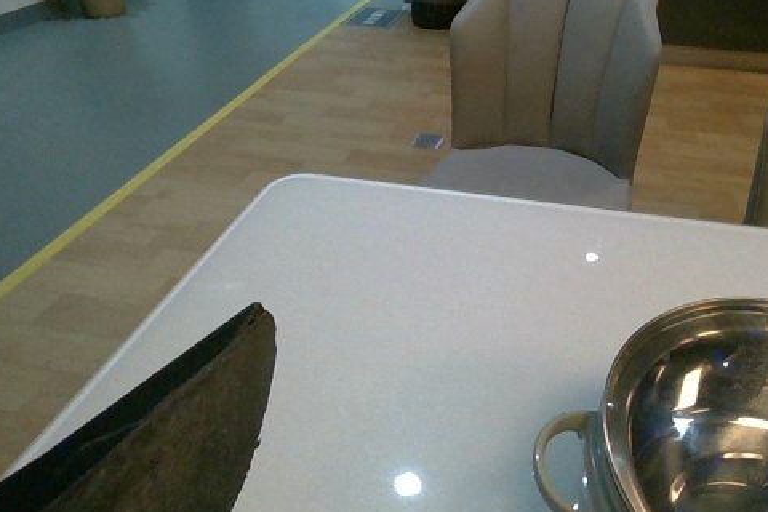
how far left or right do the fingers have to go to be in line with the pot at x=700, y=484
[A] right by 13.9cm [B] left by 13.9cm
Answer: [A] right by 13.9cm
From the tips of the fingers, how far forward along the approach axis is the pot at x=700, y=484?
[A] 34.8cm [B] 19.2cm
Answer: [B] 19.2cm
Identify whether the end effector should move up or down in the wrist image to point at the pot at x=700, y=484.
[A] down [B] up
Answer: [A] down
